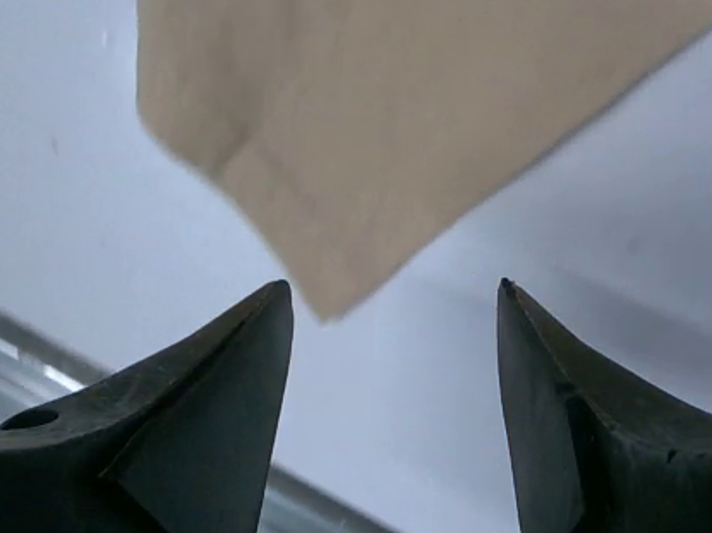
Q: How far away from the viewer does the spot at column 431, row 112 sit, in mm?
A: It's about 204mm away.
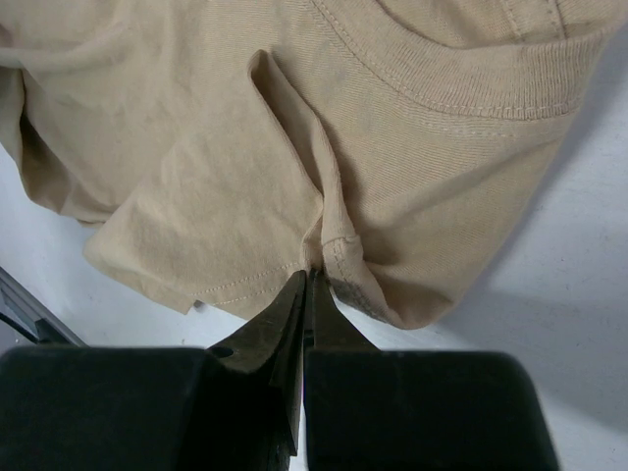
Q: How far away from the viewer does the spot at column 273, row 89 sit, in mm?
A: It's about 153mm away.
